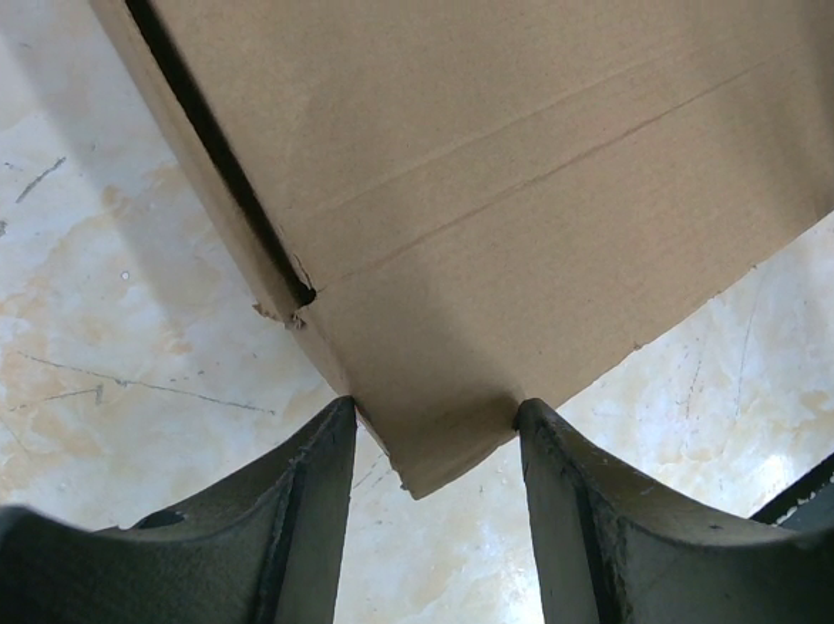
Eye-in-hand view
Query: From the tips of the fingers, how far is it to the box at 480,195?
Result: 5.8 centimeters
